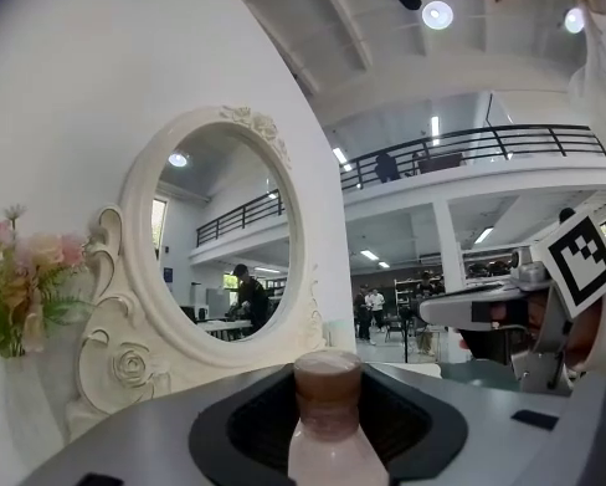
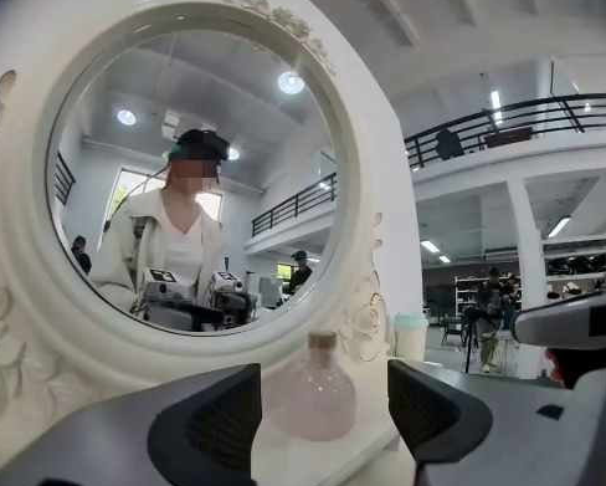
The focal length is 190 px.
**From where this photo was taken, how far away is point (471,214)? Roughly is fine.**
Roughly 2.5 m.

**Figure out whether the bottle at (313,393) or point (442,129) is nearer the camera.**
The nearer one is the bottle at (313,393).

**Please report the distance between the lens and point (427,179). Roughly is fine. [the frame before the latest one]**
2.5 m from the camera.

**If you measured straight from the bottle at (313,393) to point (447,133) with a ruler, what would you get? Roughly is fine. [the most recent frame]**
Roughly 3.8 m.

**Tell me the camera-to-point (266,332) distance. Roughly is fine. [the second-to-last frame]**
0.4 m.

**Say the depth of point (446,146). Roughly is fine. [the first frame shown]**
That's 2.7 m.

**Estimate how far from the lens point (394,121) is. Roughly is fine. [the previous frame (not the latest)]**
About 3.9 m.

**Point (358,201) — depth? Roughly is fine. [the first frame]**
The depth is 3.1 m.

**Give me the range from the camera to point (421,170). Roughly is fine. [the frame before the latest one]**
2.8 m from the camera.

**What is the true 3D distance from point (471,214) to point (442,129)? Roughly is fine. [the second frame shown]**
Just about 1.5 m.

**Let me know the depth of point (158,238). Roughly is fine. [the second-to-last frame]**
Maybe 0.3 m.

